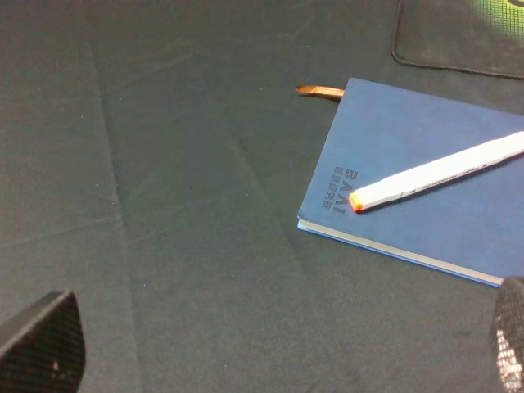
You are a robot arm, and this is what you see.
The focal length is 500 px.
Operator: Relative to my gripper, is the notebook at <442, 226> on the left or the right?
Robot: right
